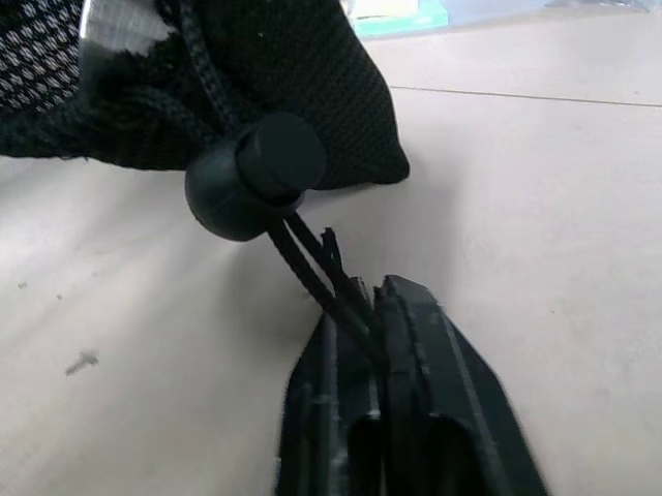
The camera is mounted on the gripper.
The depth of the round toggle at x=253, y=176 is 63 millimetres.
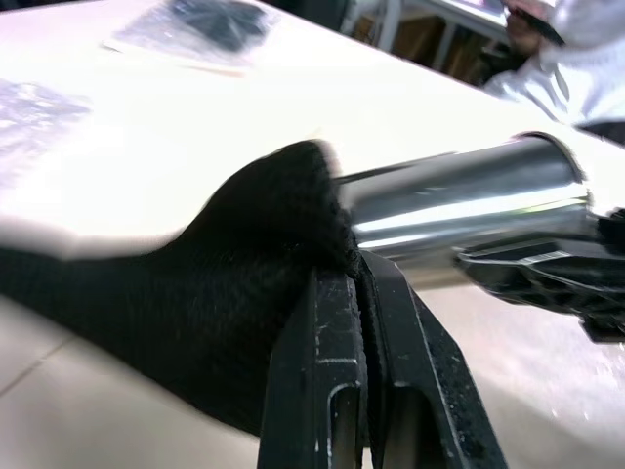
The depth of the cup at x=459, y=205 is 137 millimetres.
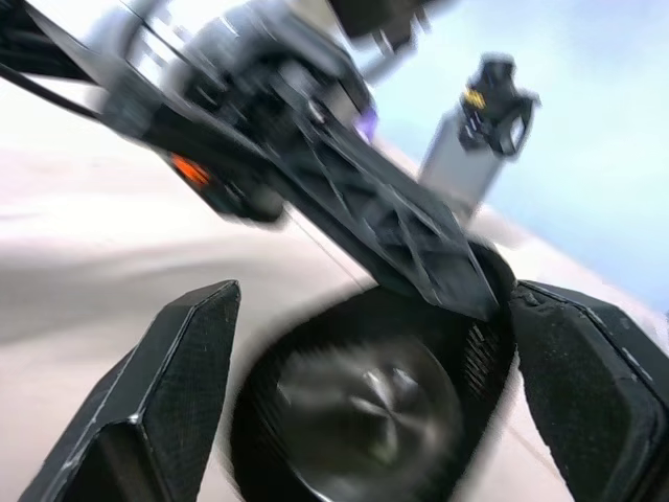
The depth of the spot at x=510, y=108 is 461 millimetres.
